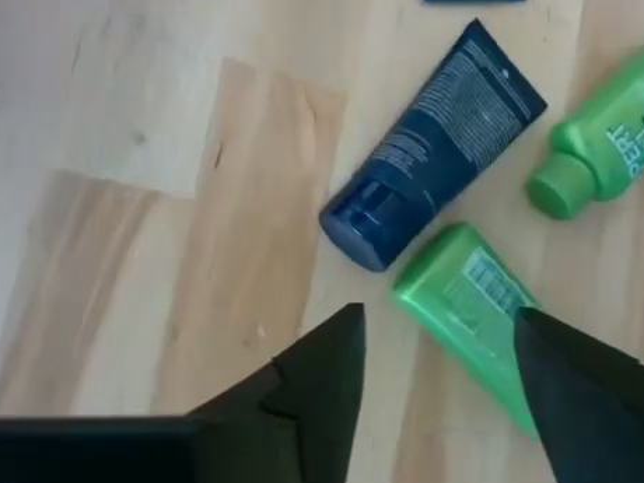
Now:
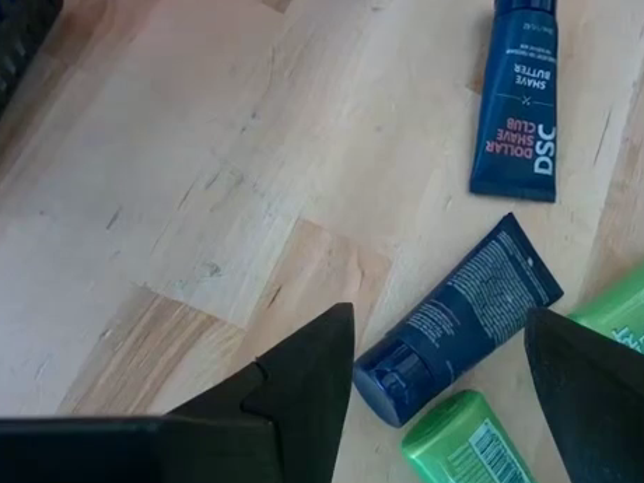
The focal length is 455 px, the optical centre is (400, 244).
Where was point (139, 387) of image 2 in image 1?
[89, 282]
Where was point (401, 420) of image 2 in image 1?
[383, 263]
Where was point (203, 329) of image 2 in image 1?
[146, 207]
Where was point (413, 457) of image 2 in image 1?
[405, 298]
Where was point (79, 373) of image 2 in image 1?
[19, 276]
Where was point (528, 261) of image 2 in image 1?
[503, 72]
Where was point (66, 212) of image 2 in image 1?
out of view
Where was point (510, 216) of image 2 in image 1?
[475, 22]
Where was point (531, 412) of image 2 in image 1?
[526, 237]
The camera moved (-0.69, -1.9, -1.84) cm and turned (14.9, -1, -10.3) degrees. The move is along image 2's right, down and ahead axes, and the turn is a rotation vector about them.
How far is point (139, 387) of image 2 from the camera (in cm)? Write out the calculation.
Same point in image 1: (89, 282)
Lens distortion: small
Corrected for the turn = (89, 282) rotated by (-14.9, 1, 10.3) degrees = (76, 346)
Disparity in x = 76 - 139 = -63 px
Pixels from centre = 76 - 400 = -324 px
Depth = (focal length * move right - pixels from centre * move ahead) / disparity = (455 * (-0.69) - (-324) * (-1.84)) / (-63) = (-313.95 - 596.16) / (-63) = -910.11 / (-63) = 14.4 cm
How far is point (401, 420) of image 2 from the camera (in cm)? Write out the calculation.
Same point in image 1: (383, 263)
Lens distortion: small
Corrected for the turn = (383, 263) rotated by (-14.9, 1, 10.3) degrees = (376, 382)
Disparity in y = 382 - 420 = -38 px
Pixels from centre = 382 - 244 = 138 px
Depth = (focal length * move down - pixels from centre * move ahead) / disparity = (455 * (-1.9) - 138 * (-1.84)) / (-38) = (-864.5 - (-253.92)) / (-38) = -610.58 / (-38) = 16.1 cm
